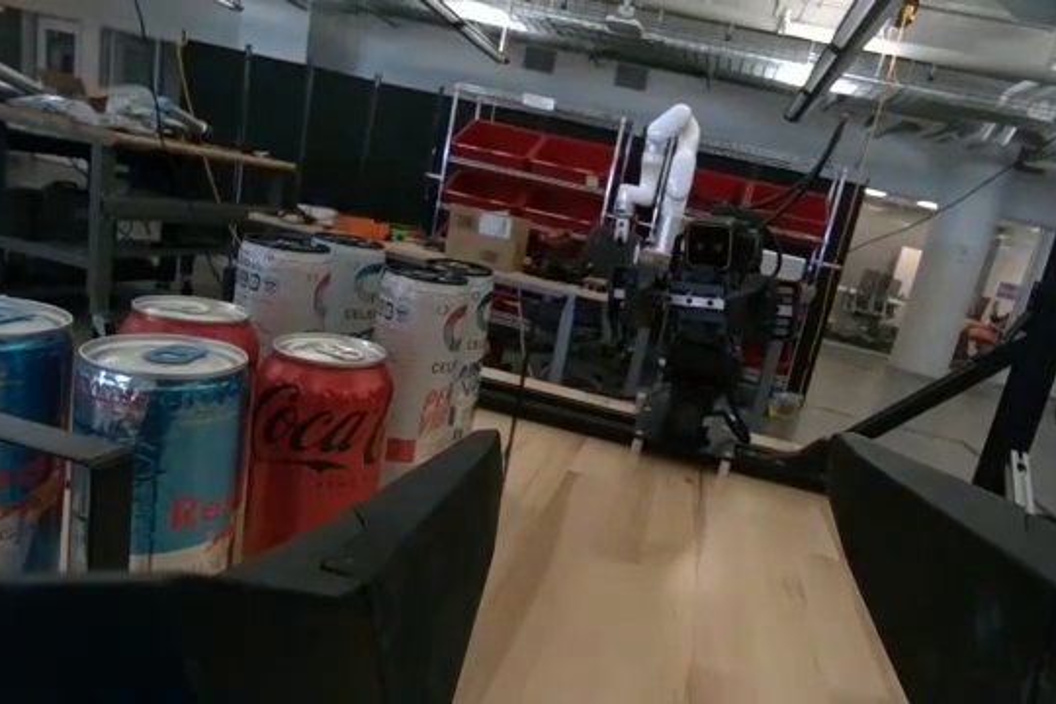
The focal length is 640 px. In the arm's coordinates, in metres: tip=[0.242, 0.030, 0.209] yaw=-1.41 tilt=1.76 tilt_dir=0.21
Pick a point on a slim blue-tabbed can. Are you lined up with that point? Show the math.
Slim blue-tabbed can: pixel (161, 382)
Spot straight below the gripper: below the picture
Gap right in the picture ≈ -0.166 m
Gap up in the picture ≈ 0.108 m
Picture right, in the arm's axes = (cos(yaw), sin(yaw)) = (cos(-1.41), sin(-1.41)) = (0.160, -0.987)
Picture up, in the arm's axes = (-sin(yaw), cos(yaw)) = (0.987, 0.160)
Move = gap right · picture right + gap up · picture up = -0.166 · (0.160, -0.987) + 0.108 · (0.987, 0.160) = (0.080, 0.181) m
New position = tip + move = (0.242, 0.030) + (0.080, 0.181) = (0.322, 0.211) m
Distance to move = √(0.080² + 0.181²) = 0.198 m
Lined up (within 0.02 m)? 0.198 ≥ 0.02, so no
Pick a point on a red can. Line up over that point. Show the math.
Red can: pixel (196, 315)
Spot straight below the gripper: below the picture
Gap right in the picture ≈ -0.226 m
Gap up in the picture ≈ 0.215 m
Picture right, in the arm's axes = (cos(yaw), sin(yaw)) = (cos(-1.41), sin(-1.41)) = (0.160, -0.987)
Picture up, in the arm's axes = (-sin(yaw), cos(yaw)) = (0.987, 0.160)
Move = gap right · picture right + gap up · picture up = -0.226 · (0.160, -0.987) + 0.215 · (0.987, 0.160) = (0.176, 0.257) m
New position = tip + move = (0.242, 0.030) + (0.176, 0.257) = (0.418, 0.287) m
Distance to move = √(0.176² + 0.257²) = 0.311 m
Lined up already (within 0.02 m)? 0.311 ≥ 0.02, so no
